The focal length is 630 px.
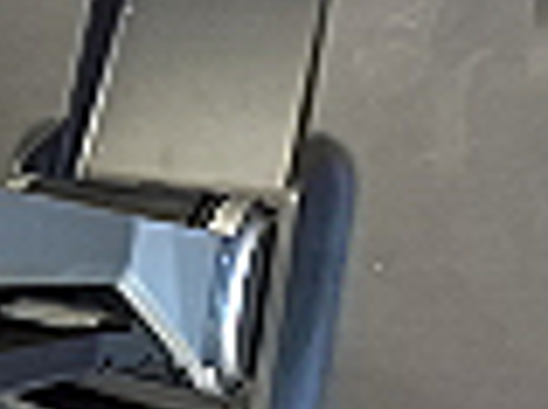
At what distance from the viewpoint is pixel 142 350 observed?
11.62 inches

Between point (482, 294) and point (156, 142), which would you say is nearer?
point (482, 294)

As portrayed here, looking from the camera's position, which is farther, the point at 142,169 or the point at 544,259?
the point at 142,169

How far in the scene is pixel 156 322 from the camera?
0.300m

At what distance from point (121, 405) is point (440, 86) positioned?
0.304 meters

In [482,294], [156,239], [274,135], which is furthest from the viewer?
[274,135]

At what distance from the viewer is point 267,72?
496 millimetres

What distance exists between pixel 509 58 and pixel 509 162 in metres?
0.066

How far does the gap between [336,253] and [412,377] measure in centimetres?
8.6

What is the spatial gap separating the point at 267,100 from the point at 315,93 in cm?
5.9

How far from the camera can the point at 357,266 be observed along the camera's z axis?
402 millimetres

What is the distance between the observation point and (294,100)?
47.9cm

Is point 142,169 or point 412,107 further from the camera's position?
point 142,169

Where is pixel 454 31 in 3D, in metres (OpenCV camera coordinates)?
(0.110, -0.108, 0.433)

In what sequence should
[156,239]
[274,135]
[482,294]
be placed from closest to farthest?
1. [156,239]
2. [482,294]
3. [274,135]

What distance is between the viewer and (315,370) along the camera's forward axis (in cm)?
38.9

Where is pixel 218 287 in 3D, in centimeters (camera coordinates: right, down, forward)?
(-3.0, 4.5, 33.8)

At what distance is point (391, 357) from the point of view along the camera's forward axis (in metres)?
0.388

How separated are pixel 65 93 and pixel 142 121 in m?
0.065

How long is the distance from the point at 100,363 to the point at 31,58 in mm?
336

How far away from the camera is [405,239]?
40.4cm

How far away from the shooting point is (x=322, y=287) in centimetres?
39.9

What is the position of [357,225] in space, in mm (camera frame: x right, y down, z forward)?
(50, 14, 409)
